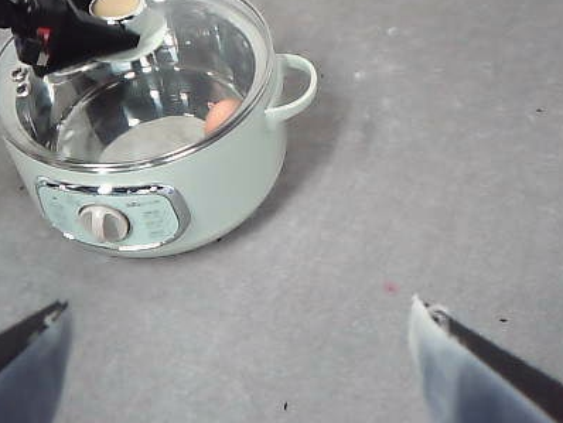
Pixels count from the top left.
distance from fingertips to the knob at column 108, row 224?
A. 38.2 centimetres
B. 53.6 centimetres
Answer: A.
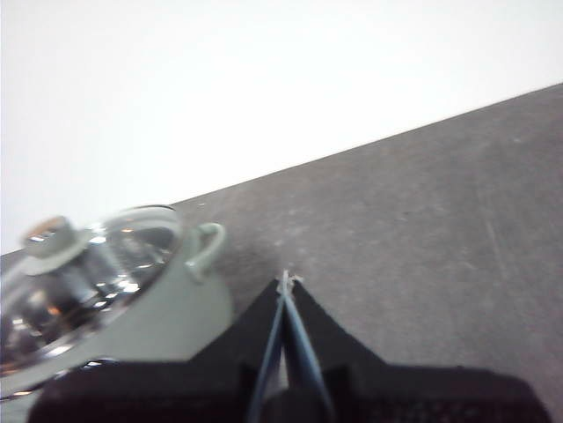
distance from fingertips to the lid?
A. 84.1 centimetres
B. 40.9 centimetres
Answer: B.
